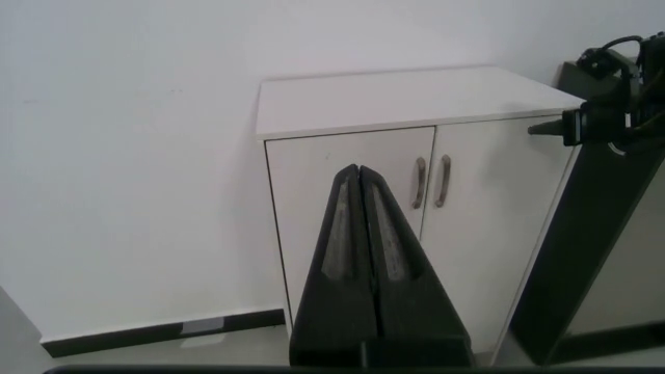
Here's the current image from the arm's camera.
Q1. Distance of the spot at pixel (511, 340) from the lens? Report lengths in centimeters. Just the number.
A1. 100.9

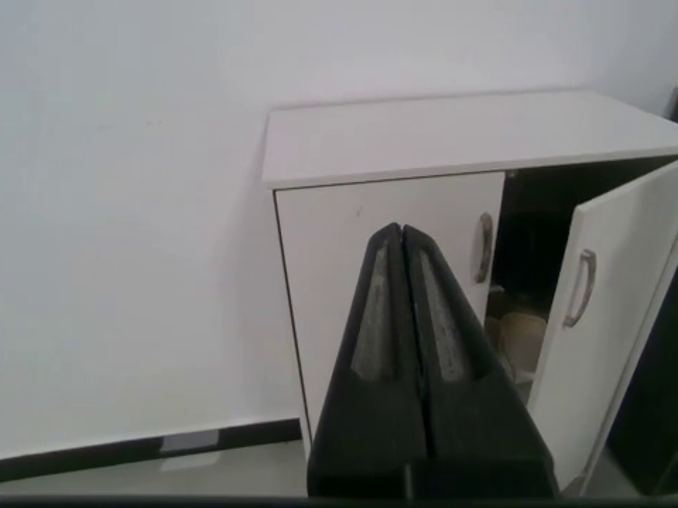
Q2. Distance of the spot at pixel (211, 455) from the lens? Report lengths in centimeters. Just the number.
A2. 105.1

